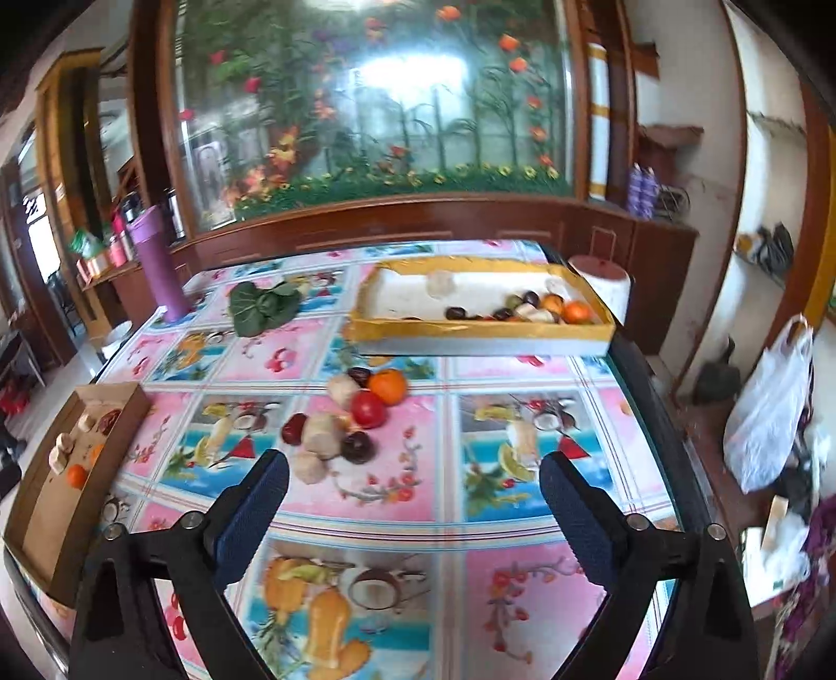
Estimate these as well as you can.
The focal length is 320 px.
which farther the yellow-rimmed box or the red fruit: yellow-rimmed box
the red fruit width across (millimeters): 35
